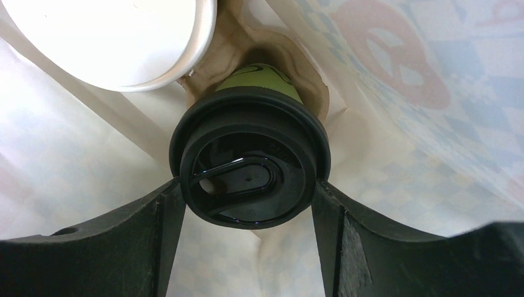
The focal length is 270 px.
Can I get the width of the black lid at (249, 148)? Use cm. 8.4 cm
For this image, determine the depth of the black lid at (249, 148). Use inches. 5.3 in
